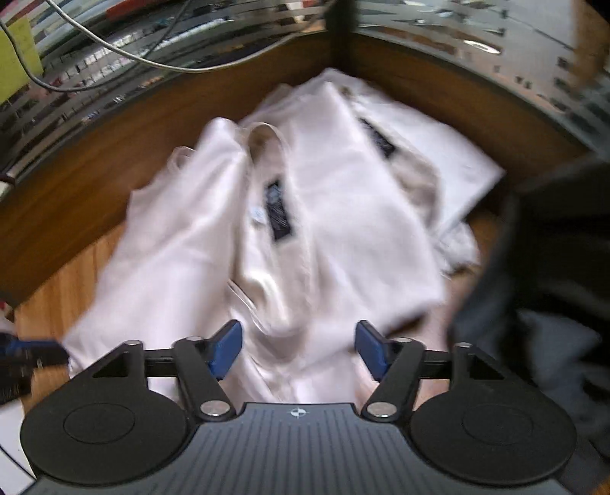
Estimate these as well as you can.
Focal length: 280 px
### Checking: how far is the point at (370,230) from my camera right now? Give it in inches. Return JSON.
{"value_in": 7.3}

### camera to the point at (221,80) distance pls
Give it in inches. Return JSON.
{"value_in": 10.9}

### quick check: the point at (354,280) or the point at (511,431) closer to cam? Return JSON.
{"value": "point at (511,431)"}

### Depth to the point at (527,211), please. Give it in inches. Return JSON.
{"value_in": 5.8}

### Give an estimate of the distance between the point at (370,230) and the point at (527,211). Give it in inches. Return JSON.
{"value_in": 4.6}

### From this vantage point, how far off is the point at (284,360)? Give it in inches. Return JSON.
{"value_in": 7.0}

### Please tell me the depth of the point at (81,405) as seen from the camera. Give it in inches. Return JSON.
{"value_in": 1.8}

